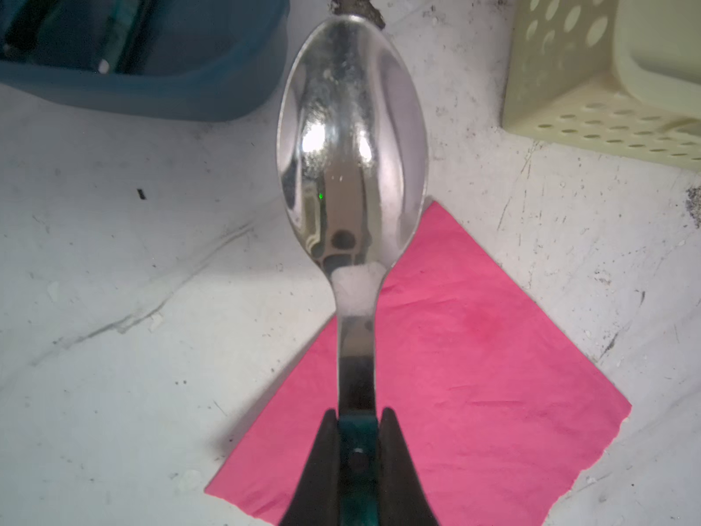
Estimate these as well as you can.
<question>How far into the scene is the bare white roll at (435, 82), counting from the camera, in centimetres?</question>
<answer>can't see any bare white roll</answer>
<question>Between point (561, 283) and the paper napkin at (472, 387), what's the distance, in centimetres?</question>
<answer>8.8 centimetres</answer>
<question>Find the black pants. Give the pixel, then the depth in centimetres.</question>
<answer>not in the image</answer>
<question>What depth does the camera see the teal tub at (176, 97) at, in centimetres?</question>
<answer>10.9 centimetres</answer>
